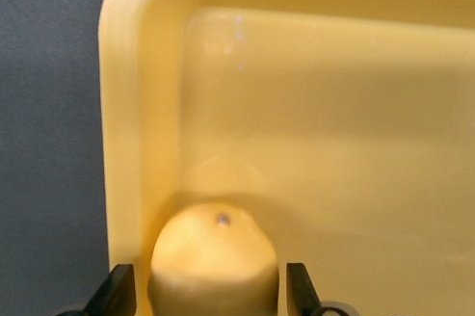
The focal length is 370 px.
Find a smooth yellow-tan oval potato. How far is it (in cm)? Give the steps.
Pixel: (214, 262)
Edges: (148, 279), (278, 279)
Size in the image = 278 - 148 = 130 px
Real size ~ 5.2 cm
Depth = focal length * real size / size in the image = 370 * 5.2 / 130 = 14.8 cm
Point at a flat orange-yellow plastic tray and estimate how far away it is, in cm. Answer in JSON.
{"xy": [328, 65], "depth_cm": 15.6}
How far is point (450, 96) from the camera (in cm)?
15.9
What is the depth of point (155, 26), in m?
0.137
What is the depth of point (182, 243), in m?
0.147
